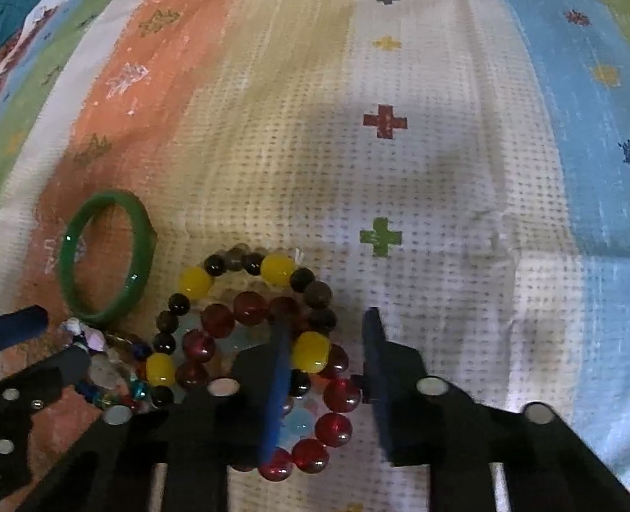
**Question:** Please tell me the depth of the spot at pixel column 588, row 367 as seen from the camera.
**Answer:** 0.105 meters.

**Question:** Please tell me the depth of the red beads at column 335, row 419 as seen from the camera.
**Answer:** 0.116 meters.

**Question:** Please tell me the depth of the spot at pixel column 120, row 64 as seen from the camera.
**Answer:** 0.223 meters.

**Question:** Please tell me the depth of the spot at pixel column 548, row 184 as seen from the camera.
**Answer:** 0.130 meters.

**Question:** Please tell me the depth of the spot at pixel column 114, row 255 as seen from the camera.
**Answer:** 0.168 meters.

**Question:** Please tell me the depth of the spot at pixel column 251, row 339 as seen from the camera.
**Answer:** 0.137 meters.

